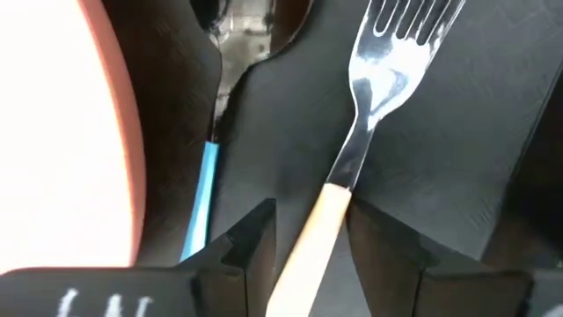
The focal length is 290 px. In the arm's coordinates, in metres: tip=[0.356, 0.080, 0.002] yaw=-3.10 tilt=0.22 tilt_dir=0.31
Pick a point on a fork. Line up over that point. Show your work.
Fork: at (352, 167)
Spot straight below the gripper: (309, 208)
Offset right in the image ~ 0.015 m
Offset up in the image ~ 0.015 m
Image right, in the arm's axes = (cos(yaw), sin(yaw)) = (cos(-3.10), sin(-3.10)) = (-0.999, -0.042)
Image up, in the arm's axes = (-sin(yaw), cos(yaw)) = (0.042, -0.999)
Move = offset right * image right + offset up * image up = 0.015 * (-0.999, -0.042) + 0.015 * (0.042, -0.999) = (-0.014, -0.016) m
Goal = tip + move = (0.356, 0.080) + (-0.014, -0.016) = (0.342, 0.064) m
Distance to move = sqrt((-0.014)**2 + (-0.016)**2) = 0.021 m
Lined up already (within 0.02 m)? 0.021 >= 0.02, so no
